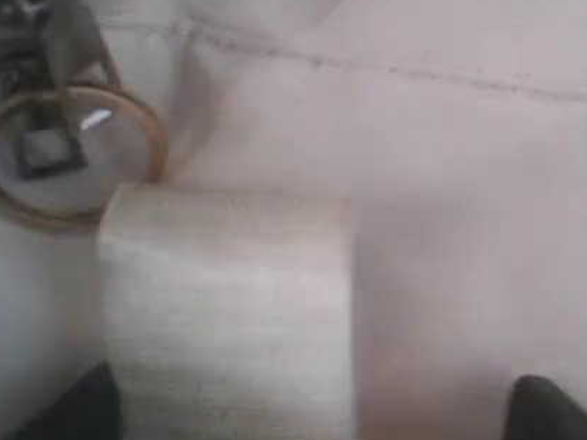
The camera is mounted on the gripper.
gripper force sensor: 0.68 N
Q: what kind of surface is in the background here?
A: pale, stitched fabric
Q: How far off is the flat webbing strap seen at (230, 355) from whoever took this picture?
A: 0.107 metres.
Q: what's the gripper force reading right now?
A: the gripper force is reading 0.68 N.
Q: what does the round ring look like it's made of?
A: it looks like it's made of coppery or brassy metal.
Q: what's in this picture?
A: a blurry close-up of a wide, pale strap-like piece on light fabric, with a ring and a dark metal-looking piece at the upper left.
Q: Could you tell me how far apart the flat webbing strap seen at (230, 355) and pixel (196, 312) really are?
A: 0.008 metres.
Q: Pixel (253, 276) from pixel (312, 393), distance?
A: 0.020 metres.
